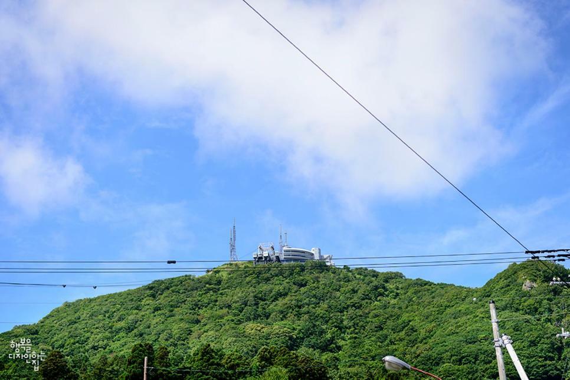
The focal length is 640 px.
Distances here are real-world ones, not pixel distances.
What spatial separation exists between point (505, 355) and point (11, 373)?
186 ft

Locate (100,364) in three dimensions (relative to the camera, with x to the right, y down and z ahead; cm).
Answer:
(-2254, 2139, 7850)

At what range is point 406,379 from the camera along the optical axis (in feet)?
242

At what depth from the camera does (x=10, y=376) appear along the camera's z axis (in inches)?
2729

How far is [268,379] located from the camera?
69125 millimetres

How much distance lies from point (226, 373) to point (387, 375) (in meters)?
18.9

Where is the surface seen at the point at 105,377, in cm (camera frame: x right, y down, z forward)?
(-2065, 2160, 7381)

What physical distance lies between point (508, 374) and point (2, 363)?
6001 centimetres

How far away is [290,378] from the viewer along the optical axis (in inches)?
2896

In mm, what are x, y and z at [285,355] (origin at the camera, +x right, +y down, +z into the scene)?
(108, 20169, 78250)

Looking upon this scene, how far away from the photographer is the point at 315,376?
75.6 meters

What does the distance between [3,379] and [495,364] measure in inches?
2241

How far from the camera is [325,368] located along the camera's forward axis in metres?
78.2

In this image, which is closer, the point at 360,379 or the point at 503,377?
the point at 503,377

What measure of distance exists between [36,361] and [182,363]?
57.5 ft

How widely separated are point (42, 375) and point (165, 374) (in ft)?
46.5

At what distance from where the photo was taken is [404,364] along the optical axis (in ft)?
62.4

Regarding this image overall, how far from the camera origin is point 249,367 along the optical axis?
76438 millimetres

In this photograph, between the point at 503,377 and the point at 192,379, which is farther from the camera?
the point at 192,379

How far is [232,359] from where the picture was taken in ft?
248
